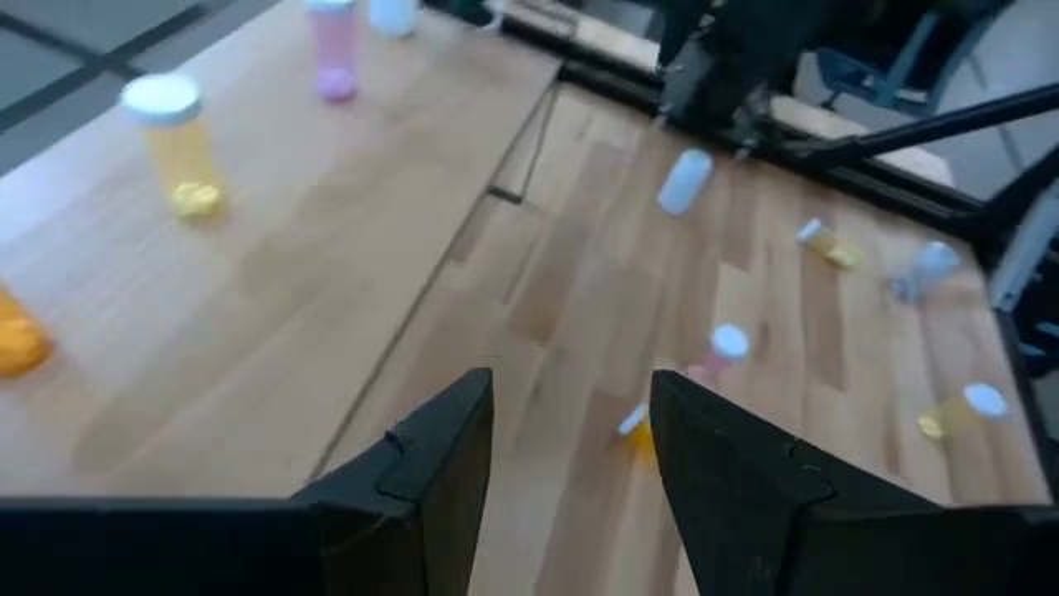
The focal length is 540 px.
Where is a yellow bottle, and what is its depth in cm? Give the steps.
Location: (159, 96)
Edge pixels: (149, 74), (216, 211)
Size in pixels = sqrt((216 - 149)^2 + (211 - 74)^2) = 153 px
Physical size ≈ 6.3 cm
Distance from the camera = focal length * physical size / size in pixels = 540 * 6.3 / 153 = 22.2 cm
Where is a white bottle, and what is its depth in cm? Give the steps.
Location: (689, 174)
Edge pixels: (667, 212), (703, 151)
Size in pixels = sqrt((703 - 667)^2 + (212 - 151)^2) = 71 px
Physical size ≈ 7.0 cm
Distance from the camera = focal length * physical size / size in pixels = 540 * 7.0 / 71 = 53.2 cm
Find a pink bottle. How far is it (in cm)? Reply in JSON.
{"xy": [340, 35], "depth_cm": 29.7}
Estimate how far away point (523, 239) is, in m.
0.495
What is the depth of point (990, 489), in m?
0.444
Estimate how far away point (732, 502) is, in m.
0.074
